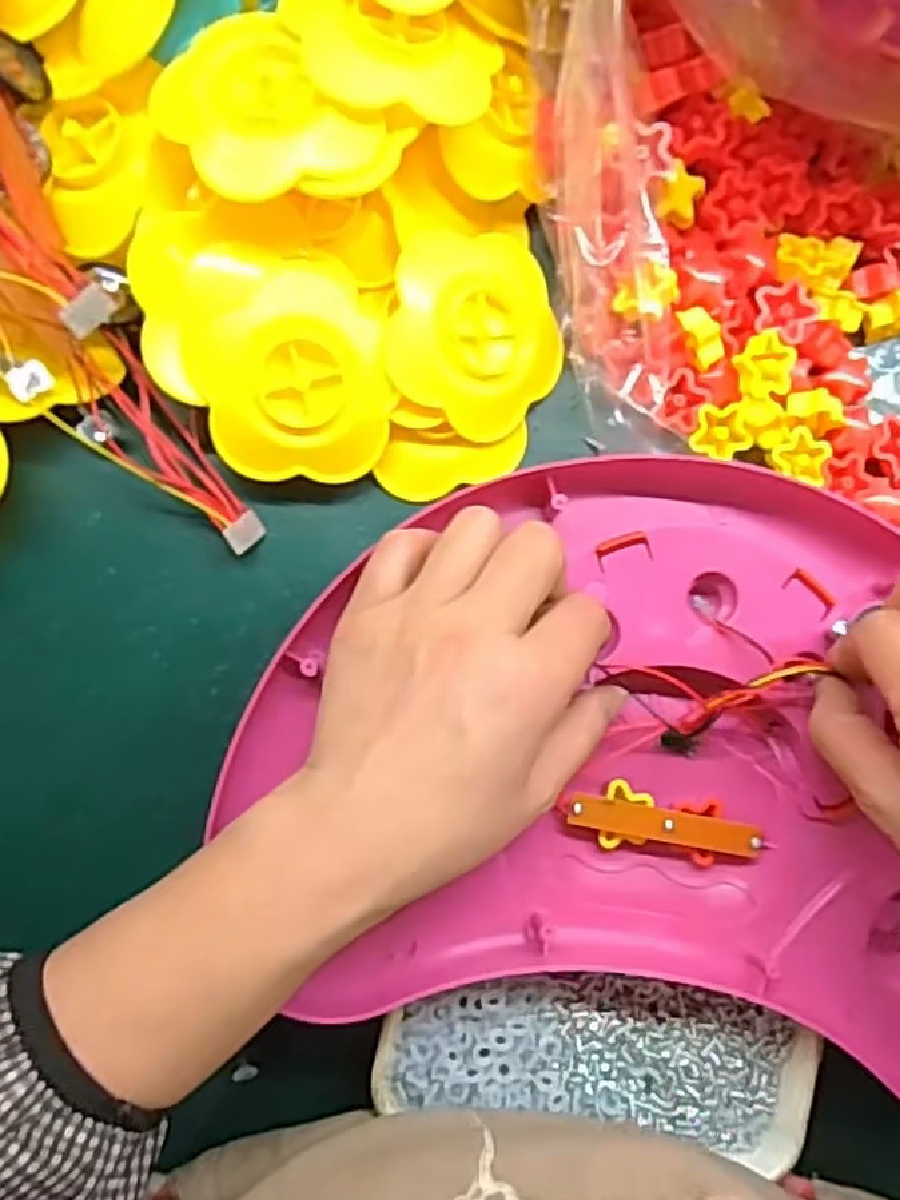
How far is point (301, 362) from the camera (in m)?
0.338
